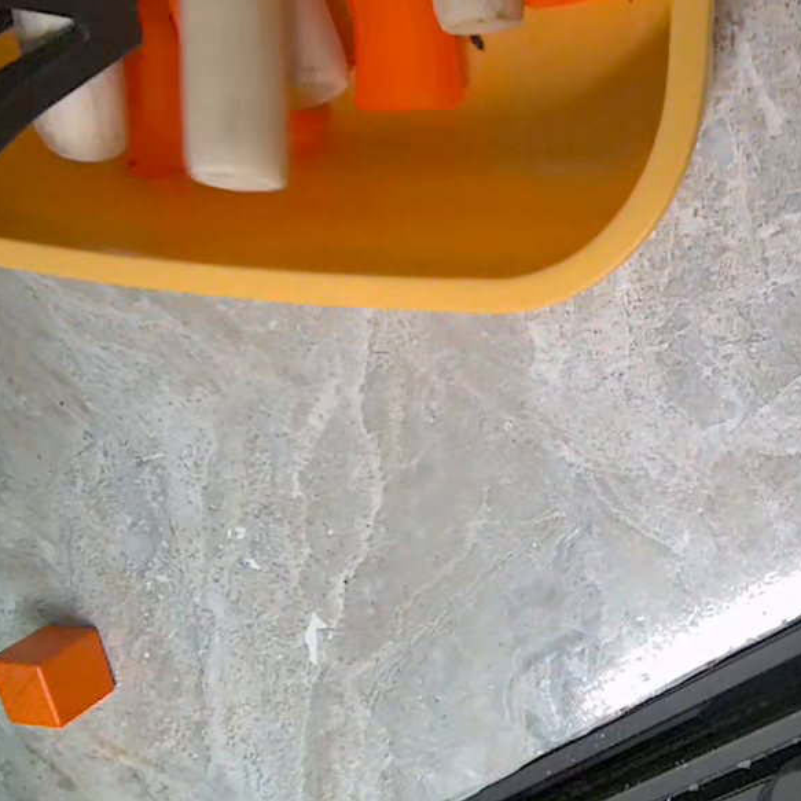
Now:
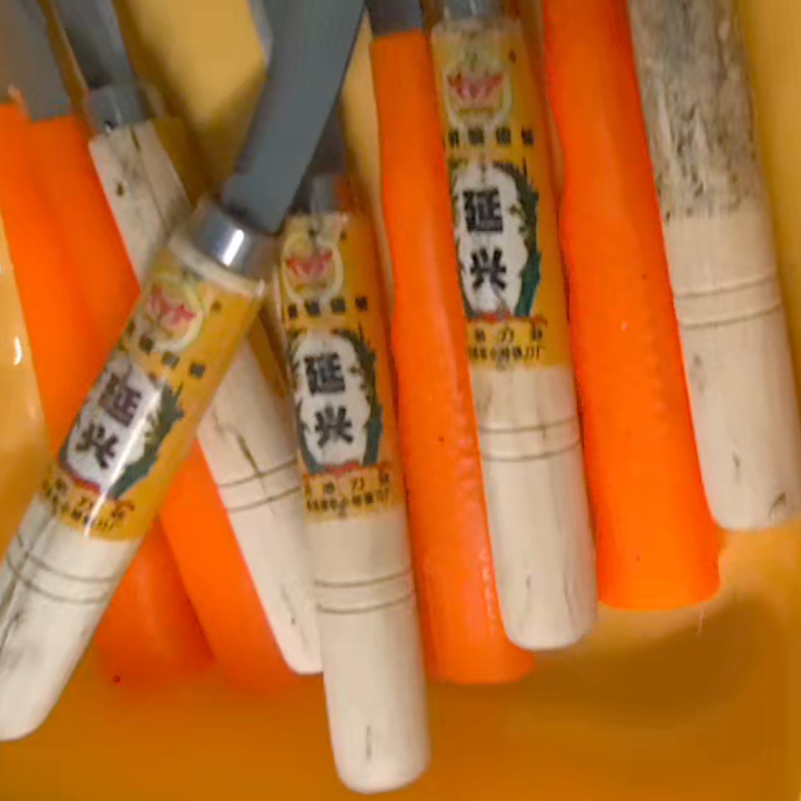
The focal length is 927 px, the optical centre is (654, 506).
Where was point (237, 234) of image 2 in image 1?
out of view
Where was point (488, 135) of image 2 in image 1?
out of view
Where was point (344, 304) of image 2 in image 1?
out of view
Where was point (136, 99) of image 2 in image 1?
out of view
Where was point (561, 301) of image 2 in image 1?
out of view
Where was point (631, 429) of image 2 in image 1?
out of view
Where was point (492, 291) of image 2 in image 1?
out of view
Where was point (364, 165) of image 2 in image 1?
out of view
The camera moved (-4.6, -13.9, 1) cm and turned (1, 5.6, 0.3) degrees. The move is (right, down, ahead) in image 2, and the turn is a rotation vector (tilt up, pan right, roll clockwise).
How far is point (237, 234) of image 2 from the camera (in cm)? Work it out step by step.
Match in image 1: out of view, so can't triangulate
Depth ≈ 19.2 cm
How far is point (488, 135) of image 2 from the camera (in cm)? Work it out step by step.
Match in image 1: out of view, so can't triangulate
Depth ≈ 18.8 cm
